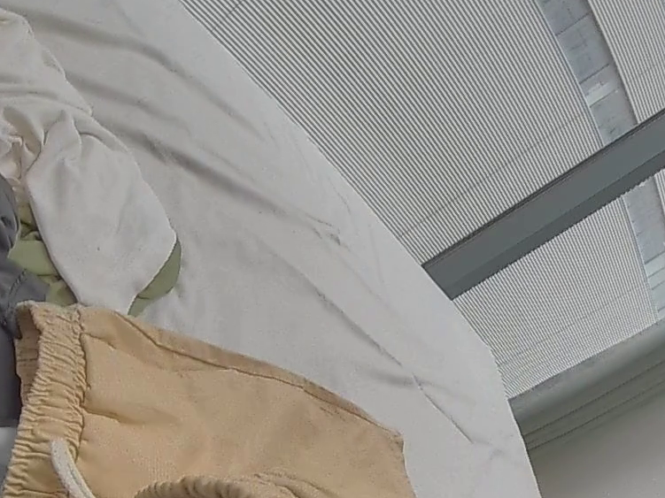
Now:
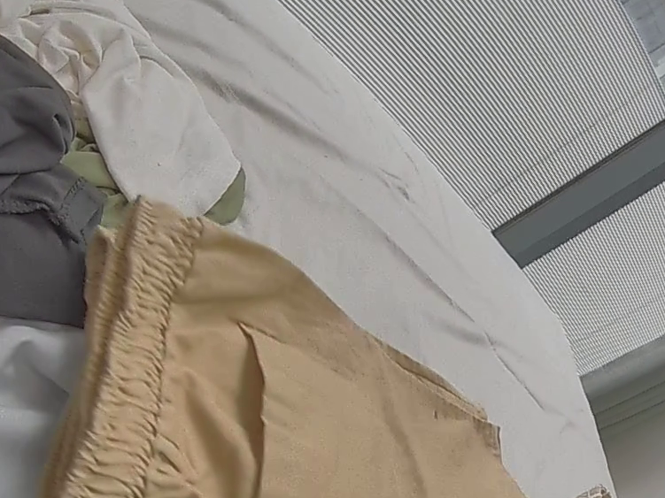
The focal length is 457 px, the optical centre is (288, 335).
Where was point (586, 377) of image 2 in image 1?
[517, 399]
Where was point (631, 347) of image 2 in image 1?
[559, 370]
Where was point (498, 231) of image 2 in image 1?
[430, 264]
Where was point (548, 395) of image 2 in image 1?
[476, 427]
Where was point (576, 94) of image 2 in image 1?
[505, 134]
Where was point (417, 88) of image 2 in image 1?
[352, 128]
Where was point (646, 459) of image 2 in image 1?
[577, 474]
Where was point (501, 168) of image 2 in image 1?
[432, 204]
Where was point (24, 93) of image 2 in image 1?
out of view
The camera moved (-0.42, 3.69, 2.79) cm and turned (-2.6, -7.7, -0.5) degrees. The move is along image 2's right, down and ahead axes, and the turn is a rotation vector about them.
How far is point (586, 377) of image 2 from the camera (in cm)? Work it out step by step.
Same point in image 1: (517, 399)
Lens distortion: too large to triangulate
Estimated depth: about 165.3 cm
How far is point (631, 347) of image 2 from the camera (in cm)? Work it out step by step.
Same point in image 1: (559, 370)
Lens distortion: too large to triangulate
Estimated depth: about 157.8 cm
